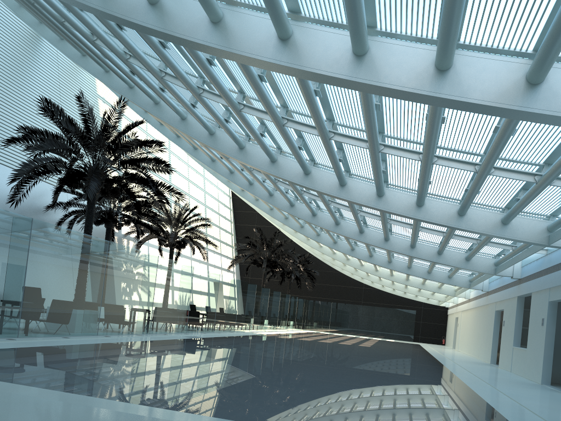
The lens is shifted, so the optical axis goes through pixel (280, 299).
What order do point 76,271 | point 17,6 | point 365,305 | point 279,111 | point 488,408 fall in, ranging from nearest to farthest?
point 488,408, point 279,111, point 76,271, point 17,6, point 365,305

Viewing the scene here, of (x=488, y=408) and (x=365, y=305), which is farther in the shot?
(x=365, y=305)

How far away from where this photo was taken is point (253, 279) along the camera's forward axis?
44.6m

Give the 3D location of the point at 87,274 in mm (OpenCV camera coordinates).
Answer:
(-5055, -642, 12502)

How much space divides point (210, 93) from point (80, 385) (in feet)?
20.8

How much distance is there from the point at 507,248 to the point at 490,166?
6849mm

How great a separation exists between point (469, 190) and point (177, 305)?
11.5 metres

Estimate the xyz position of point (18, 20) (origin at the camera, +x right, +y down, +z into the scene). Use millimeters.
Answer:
(-11020, -11764, 20120)

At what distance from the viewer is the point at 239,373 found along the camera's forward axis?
887 centimetres

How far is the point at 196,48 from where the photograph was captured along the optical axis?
20.5 ft

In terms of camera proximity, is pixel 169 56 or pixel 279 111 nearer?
pixel 169 56

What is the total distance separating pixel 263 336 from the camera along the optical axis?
2382 cm

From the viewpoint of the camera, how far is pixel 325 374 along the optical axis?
405 inches

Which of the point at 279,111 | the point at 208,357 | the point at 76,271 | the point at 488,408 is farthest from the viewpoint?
the point at 76,271

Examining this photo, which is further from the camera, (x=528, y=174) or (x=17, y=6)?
(x=17, y=6)

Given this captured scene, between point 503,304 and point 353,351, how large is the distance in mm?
6125

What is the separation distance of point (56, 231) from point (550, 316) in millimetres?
12881

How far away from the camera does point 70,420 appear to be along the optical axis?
13.9ft

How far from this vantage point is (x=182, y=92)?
11.6 metres

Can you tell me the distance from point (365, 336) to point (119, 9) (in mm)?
36134

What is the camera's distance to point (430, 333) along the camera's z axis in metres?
40.5

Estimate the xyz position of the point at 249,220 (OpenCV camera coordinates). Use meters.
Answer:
(-2.92, -7.48, 45.04)

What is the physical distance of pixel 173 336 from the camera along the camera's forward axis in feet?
54.2
